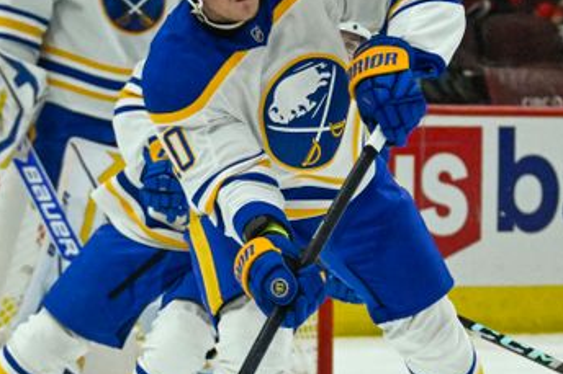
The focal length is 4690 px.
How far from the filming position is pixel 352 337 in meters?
16.1

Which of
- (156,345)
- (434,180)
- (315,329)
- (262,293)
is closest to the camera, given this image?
(262,293)

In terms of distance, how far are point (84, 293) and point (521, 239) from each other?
7569 mm

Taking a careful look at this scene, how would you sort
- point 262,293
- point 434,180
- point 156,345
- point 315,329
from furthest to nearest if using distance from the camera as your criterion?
1. point 434,180
2. point 315,329
3. point 156,345
4. point 262,293

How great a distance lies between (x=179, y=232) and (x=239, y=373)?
195cm

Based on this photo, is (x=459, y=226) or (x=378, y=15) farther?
(x=459, y=226)

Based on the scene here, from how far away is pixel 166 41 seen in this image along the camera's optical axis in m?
7.24

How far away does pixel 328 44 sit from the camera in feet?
24.1

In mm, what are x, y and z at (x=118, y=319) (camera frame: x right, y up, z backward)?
(-304, -247, -8753)

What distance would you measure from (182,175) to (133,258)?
5.24 feet

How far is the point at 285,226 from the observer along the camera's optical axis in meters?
6.97

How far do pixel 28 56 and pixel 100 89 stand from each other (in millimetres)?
212

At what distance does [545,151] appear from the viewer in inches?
638

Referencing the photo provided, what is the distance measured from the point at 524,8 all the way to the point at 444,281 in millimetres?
9049

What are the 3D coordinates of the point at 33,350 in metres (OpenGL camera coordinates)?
(-0.46, -0.30, -8.66)

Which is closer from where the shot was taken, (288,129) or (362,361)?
(288,129)

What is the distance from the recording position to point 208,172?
23.2ft

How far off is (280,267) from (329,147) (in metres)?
0.84

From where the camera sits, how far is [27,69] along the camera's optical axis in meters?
11.6

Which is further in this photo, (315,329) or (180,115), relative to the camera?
(315,329)

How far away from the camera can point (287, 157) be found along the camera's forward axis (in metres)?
7.44

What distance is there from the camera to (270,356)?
23.0ft

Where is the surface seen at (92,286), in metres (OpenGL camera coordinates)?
(-0.35, -0.19, -8.73)
